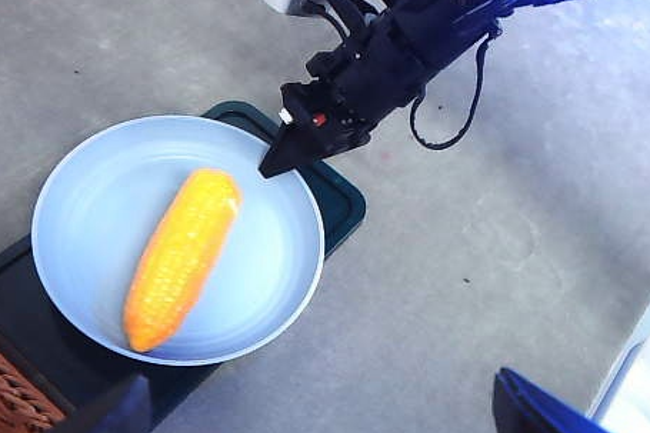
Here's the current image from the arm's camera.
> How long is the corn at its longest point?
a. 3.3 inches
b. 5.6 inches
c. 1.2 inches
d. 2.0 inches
b.
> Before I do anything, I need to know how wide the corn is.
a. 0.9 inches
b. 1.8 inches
b.
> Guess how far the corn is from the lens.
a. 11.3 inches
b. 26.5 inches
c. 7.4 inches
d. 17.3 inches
d.
